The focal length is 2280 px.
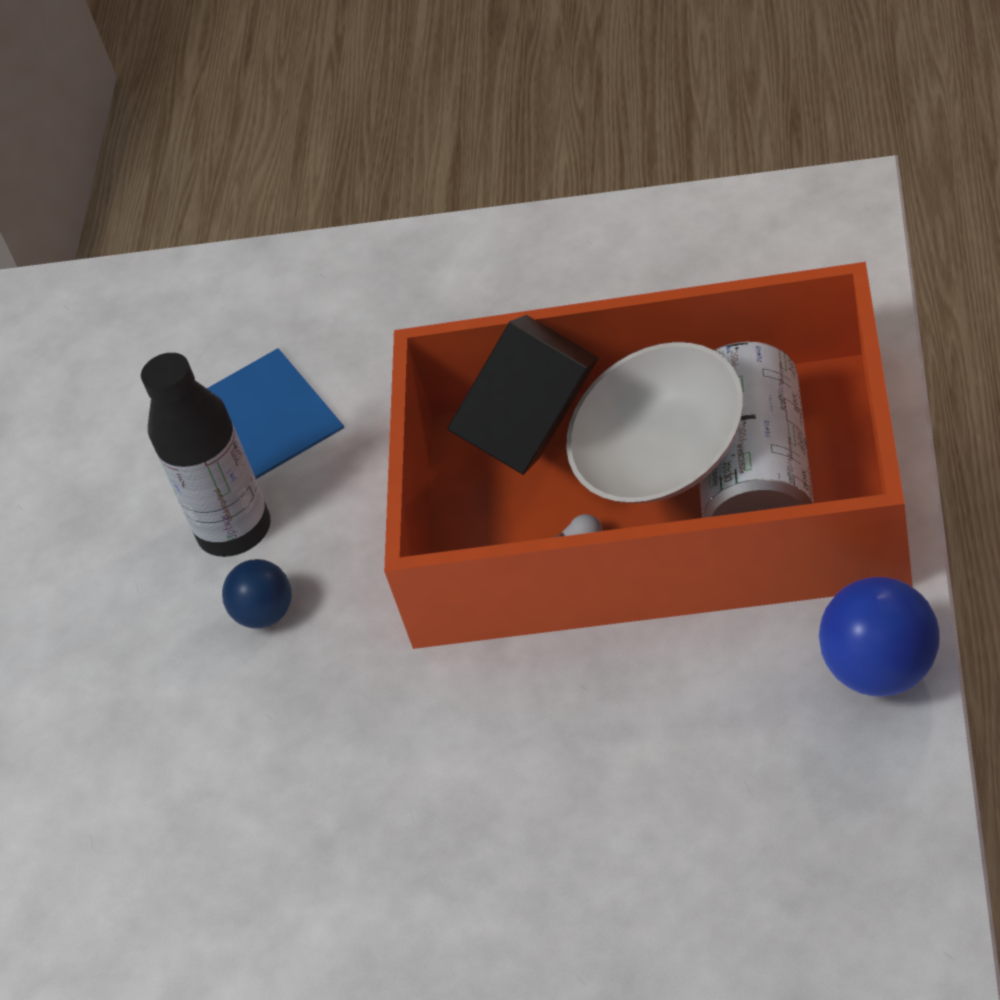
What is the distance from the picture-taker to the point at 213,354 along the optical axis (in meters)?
1.584

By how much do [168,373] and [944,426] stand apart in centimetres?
139.5

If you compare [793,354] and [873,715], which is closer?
[873,715]

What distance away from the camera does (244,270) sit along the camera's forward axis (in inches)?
64.42

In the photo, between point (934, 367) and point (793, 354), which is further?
point (934, 367)

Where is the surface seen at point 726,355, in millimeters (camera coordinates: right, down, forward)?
(138, -88, 1391)

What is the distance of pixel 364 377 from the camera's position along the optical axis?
1539 millimetres

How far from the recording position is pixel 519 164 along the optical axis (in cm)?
301.4

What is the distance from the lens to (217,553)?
4.775ft

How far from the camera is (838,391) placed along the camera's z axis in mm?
1442

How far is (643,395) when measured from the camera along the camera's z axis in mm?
1387

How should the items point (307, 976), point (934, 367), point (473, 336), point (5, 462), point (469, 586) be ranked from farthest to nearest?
point (934, 367), point (5, 462), point (473, 336), point (469, 586), point (307, 976)

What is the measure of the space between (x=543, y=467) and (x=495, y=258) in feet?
0.683

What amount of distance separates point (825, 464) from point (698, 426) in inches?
3.73

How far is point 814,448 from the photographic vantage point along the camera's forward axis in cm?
141.5

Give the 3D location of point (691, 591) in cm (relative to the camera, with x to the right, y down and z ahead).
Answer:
(11.2, 5.4, 133.6)

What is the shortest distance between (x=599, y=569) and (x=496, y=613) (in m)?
0.072
